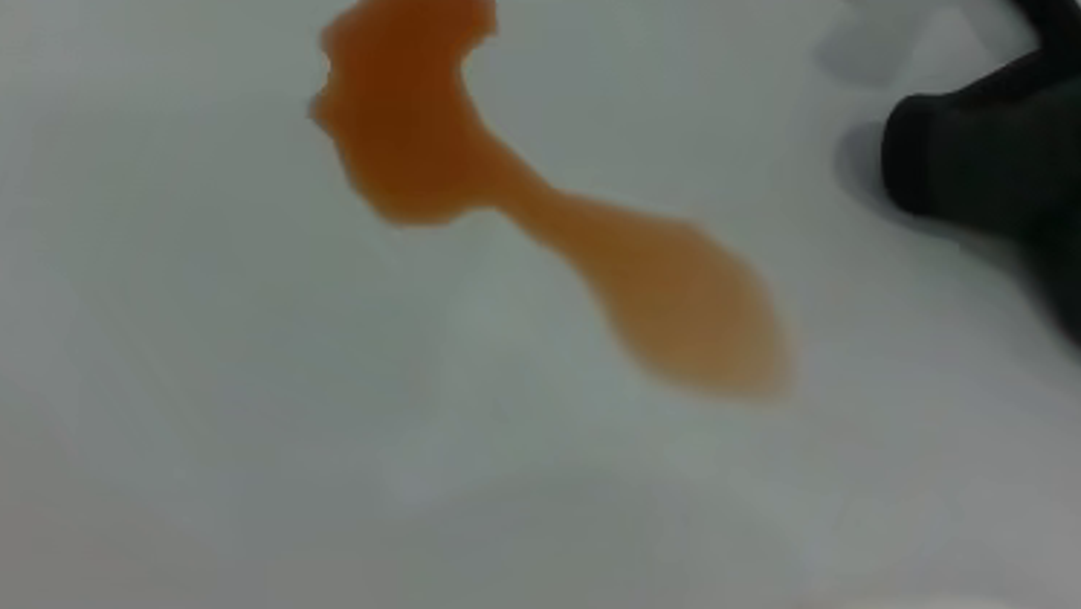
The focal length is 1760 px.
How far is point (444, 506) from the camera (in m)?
0.252
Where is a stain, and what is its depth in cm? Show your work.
Position in the image: (688, 308)
Edge pixels: (347, 13), (704, 389)
Size in pixels = sqrt((704 - 347)^2 + (389 - 13)^2) = 518 px
Physical size ≈ 8.8 cm
Depth = focal length * physical size / size in pixels = 1760 * 8.8 / 518 = 29.9 cm
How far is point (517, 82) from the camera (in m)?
0.311
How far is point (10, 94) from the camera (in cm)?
26.8
